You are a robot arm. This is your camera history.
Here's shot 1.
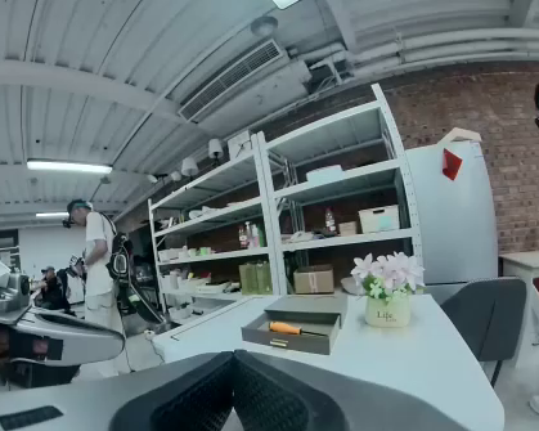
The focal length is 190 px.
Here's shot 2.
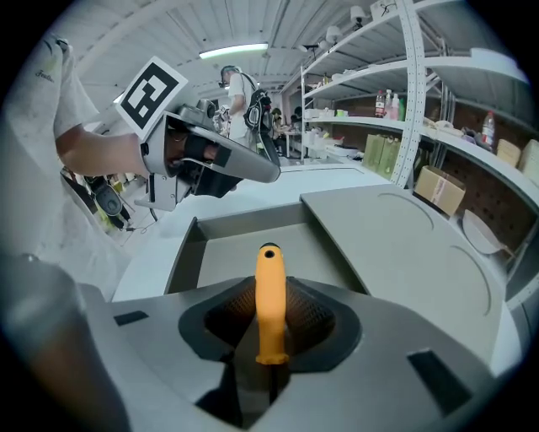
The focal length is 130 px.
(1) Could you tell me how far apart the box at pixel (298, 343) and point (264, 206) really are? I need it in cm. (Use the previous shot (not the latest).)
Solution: 129 cm
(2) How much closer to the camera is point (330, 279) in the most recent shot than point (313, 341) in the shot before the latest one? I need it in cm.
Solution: 26 cm
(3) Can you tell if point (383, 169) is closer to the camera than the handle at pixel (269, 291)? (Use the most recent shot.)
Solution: Nope
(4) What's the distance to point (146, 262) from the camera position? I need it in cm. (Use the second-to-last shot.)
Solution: 310 cm
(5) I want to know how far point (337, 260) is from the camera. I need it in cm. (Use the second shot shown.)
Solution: 12 cm
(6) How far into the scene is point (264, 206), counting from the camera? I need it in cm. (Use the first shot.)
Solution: 161 cm
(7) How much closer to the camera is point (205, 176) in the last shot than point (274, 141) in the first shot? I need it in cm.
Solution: 147 cm
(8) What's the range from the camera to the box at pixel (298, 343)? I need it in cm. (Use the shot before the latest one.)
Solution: 38 cm
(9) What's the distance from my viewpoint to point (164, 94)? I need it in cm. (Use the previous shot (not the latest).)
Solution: 178 cm
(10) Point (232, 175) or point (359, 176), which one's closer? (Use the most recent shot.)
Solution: Point (232, 175)
